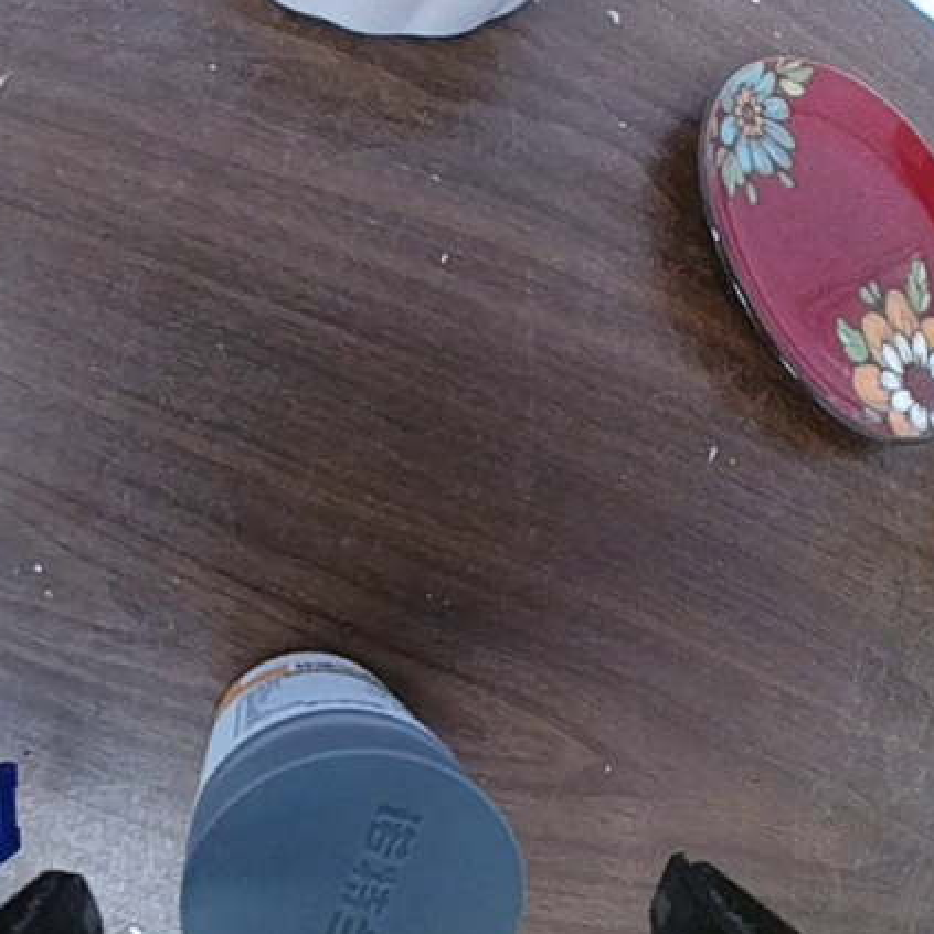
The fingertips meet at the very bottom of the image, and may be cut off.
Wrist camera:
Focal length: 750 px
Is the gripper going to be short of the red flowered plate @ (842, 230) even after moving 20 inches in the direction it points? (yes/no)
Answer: no
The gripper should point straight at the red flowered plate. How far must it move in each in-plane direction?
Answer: Move the gripper 7.2 inches to the right and 3.7 inches up.
